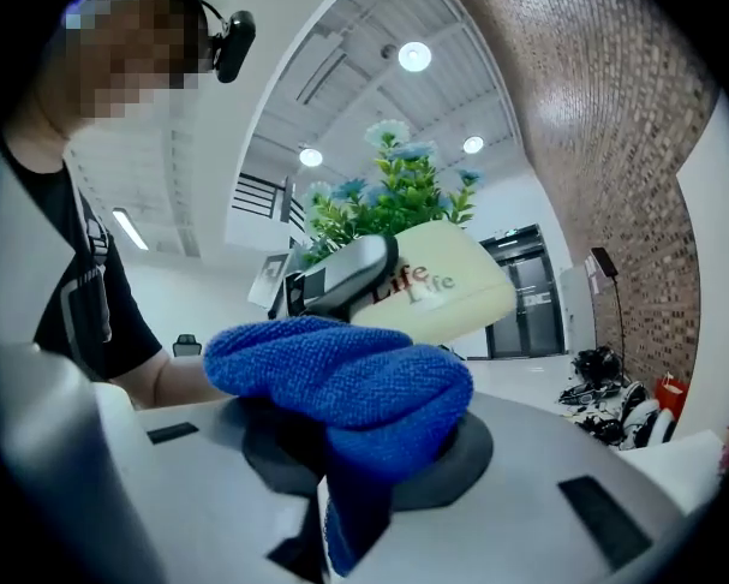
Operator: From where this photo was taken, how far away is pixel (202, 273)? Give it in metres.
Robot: Roughly 3.08 m
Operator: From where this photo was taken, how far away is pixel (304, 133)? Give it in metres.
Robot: Roughly 3.78 m
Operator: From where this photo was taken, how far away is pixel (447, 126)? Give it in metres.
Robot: Roughly 3.41 m
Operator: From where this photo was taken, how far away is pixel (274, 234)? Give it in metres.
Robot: Roughly 2.94 m
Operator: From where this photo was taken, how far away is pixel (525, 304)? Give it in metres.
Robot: Roughly 3.67 m
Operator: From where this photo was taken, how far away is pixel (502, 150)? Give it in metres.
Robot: Roughly 3.73 m
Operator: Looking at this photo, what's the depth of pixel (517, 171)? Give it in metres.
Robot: Roughly 3.57 m
